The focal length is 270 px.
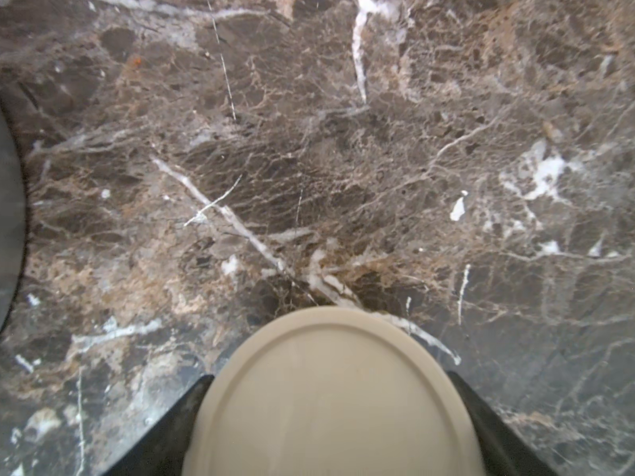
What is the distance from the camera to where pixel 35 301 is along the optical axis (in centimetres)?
13.2

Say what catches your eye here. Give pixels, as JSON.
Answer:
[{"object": "beige lid", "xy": [330, 379]}]

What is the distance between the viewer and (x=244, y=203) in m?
0.13

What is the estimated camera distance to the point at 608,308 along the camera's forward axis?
123 mm

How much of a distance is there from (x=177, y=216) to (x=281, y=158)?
5.6 centimetres

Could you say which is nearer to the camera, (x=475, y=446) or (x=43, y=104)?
(x=475, y=446)

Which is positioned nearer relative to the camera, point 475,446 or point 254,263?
point 475,446

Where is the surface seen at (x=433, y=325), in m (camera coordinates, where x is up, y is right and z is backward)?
(-0.039, 0.056, -0.126)

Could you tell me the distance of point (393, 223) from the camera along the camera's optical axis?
12.8cm

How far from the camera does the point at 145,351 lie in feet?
0.42

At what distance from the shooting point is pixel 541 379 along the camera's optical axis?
12.3 cm

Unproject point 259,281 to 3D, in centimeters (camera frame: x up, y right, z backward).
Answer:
(-1.9, -2.7, -12.9)

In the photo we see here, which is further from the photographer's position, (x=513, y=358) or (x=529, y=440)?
(x=513, y=358)

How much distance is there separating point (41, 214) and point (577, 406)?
0.888ft

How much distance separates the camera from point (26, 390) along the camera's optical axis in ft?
0.43

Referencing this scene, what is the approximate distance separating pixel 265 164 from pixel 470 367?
13.4 centimetres

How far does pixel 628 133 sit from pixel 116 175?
254 mm

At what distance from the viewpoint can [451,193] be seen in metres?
0.13
